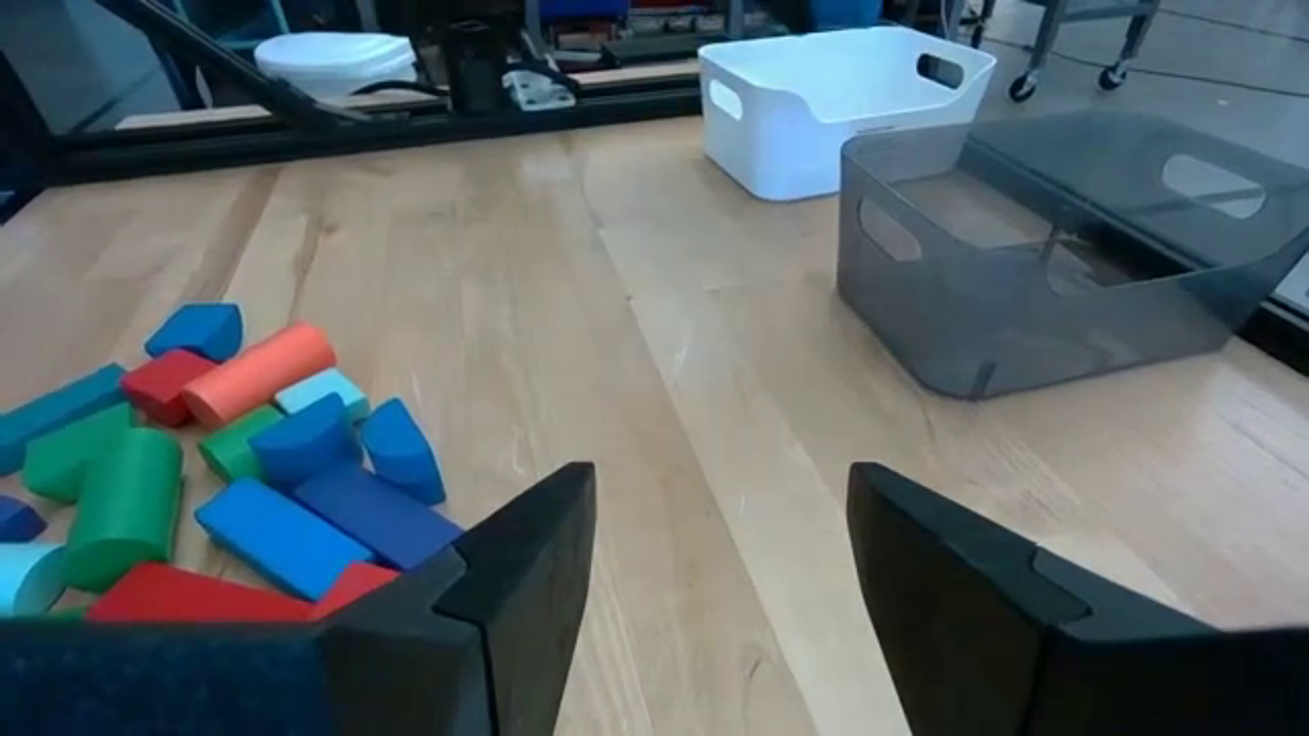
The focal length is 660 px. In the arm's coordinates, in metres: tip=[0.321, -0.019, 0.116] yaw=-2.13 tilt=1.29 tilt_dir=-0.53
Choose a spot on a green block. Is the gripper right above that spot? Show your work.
Green block: pixel (62, 452)
Going straight down, the gripper lands: below the picture
Error right in the picture: about -0.264 m
Error up in the picture: about 0.119 m
Picture right, in the arm's axes = (cos(yaw), sin(yaw)) = (cos(-2.13), sin(-2.13)) = (-0.531, -0.848)
Picture up, in the arm's axes = (-sin(yaw), cos(yaw)) = (0.848, -0.531)
Move = error right * picture right + error up * picture up = -0.264 * (-0.531, -0.848) + 0.119 * (0.848, -0.531) = (0.241, 0.161) m
Target = tip + move = (0.321, -0.019) + (0.241, 0.161) = (0.562, 0.142) m
Distance to move = sqrt(0.241^2 + 0.161^2) = 0.290 m
Lined up (within 0.02 m)? 0.290 >= 0.02, so no
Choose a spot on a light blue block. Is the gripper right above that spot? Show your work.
Light blue block: pixel (330, 381)
Going straight down, the gripper lands: below the picture
Error right in the picture: about -0.172 m
Error up in the picture: about 0.165 m
Picture right, in the arm's axes = (cos(yaw), sin(yaw)) = (cos(-2.13), sin(-2.13)) = (-0.531, -0.848)
Picture up, in the arm's axes = (-sin(yaw), cos(yaw)) = (0.848, -0.531)
Move = error right * picture right + error up * picture up = -0.172 * (-0.531, -0.848) + 0.165 * (0.848, -0.531) = (0.231, 0.058) m
Target = tip + move = (0.321, -0.019) + (0.231, 0.058) = (0.552, 0.039) m
Distance to move = sqrt(0.231^2 + 0.058^2) = 0.238 m
Lined up (within 0.02 m)? 0.238 >= 0.02, so no
